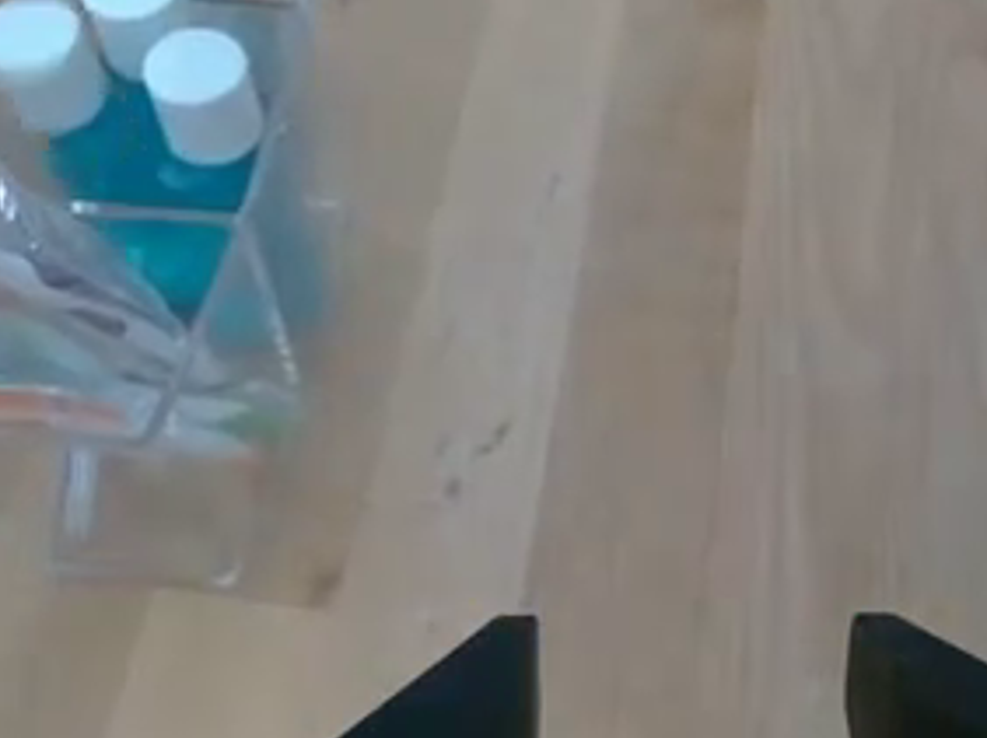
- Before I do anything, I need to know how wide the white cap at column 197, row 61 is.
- 2.0 cm
